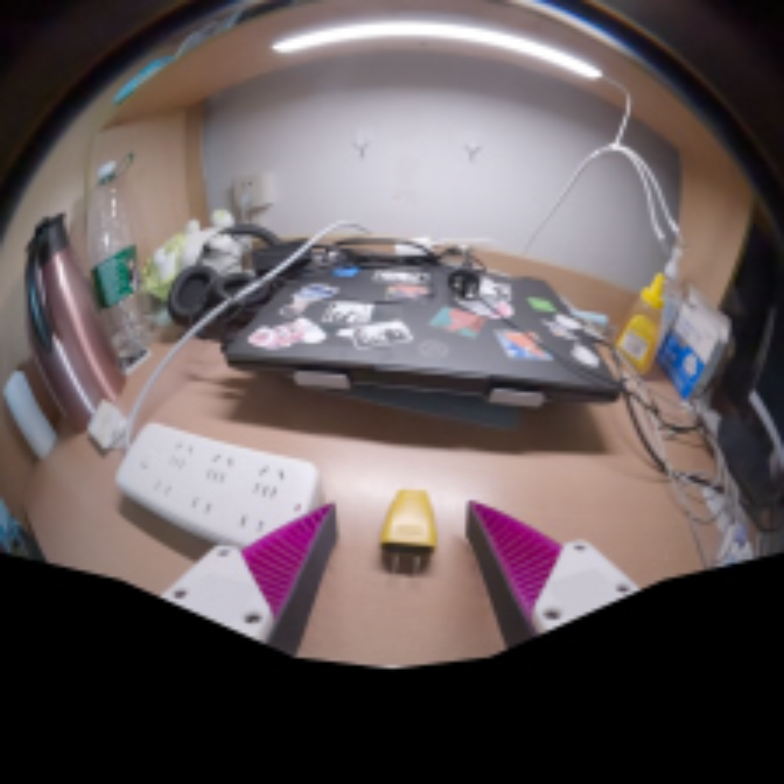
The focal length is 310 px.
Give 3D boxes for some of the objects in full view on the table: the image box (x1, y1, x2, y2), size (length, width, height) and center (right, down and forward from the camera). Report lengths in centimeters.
yellow plug adapter: [382, 490, 438, 570], [4.4, 3.1, 2.4], [1.0, 8.8, 18.1] cm

